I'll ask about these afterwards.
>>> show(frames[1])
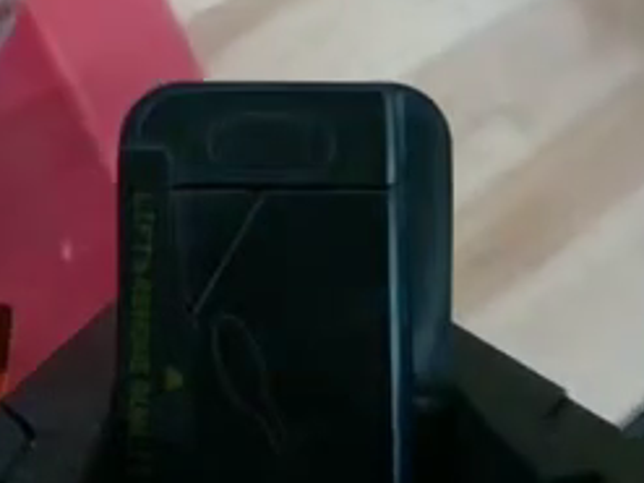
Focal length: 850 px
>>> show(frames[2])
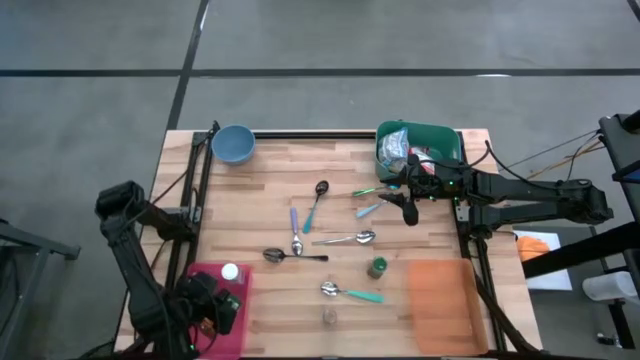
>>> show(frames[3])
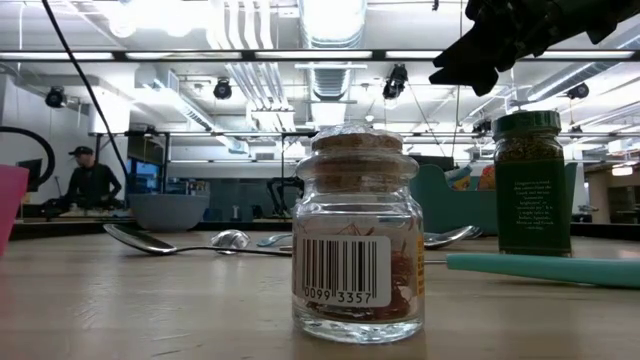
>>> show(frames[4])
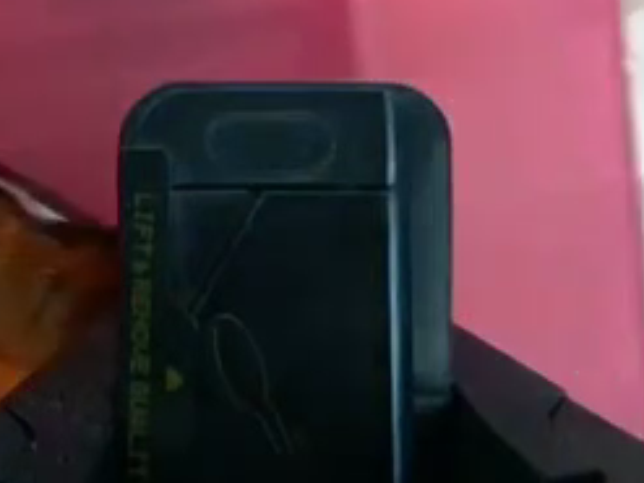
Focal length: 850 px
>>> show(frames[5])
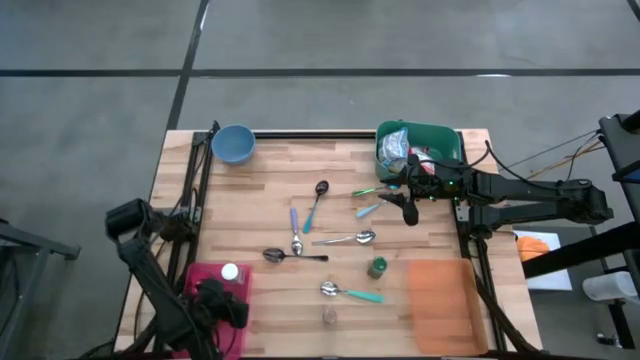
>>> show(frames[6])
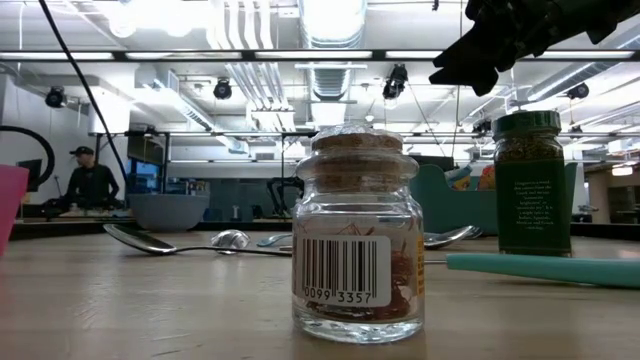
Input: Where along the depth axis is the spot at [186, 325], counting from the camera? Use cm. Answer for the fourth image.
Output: It's 7.6 cm away.
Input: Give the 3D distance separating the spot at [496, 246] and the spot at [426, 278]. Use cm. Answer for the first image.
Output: That's roughly 21.0 cm.
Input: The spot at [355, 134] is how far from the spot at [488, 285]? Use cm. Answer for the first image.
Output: They're about 21.2 cm apart.
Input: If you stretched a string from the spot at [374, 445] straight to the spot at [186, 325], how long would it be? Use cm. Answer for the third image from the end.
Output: I get 2.0 cm.
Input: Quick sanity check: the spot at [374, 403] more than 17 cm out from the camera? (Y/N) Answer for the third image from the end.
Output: N
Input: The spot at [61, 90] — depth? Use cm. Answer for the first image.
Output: Around 21.9 cm.
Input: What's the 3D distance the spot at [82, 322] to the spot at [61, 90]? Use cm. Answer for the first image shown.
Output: I'd say 6.3 cm.
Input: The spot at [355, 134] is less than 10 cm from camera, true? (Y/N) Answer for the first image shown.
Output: Y
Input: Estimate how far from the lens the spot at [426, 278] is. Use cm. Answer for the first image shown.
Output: The camera is 8.1 cm from the spot at [426, 278].
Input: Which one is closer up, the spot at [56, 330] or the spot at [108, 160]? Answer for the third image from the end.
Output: The spot at [56, 330] is nearer.
